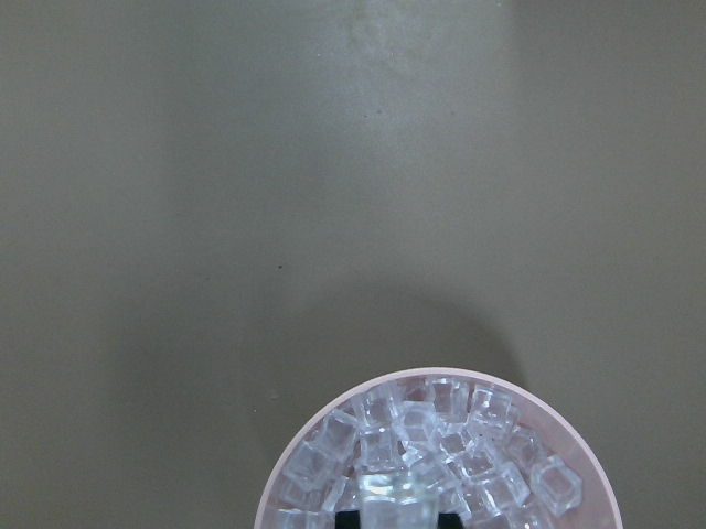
Operator: Find the distance between the surface at column 511, row 184 and the camera.
Robot: It's about 0.379m away.
Operator: Depth reading at the surface at column 531, row 430?
Robot: Roughly 0.300m.
Operator: From where this photo was taken, how far away is the surface at column 632, row 155?
Robot: 0.380m.
Operator: what depth is the surface at column 388, row 257 at
Robot: Its depth is about 0.375m.
Operator: From this vantage point, how far off is the surface at column 597, row 353?
Robot: Close to 0.371m.
Operator: How much is the distance from the surface at column 632, row 155 to the surface at column 511, row 184?
Robot: It's about 0.094m.
Operator: The surface at column 62, row 484 is how far from the camera?
Robot: Somewhere near 0.361m.
Operator: distance the surface at column 531, row 430 and the surface at column 388, row 257
Robot: It comes to 0.149m.
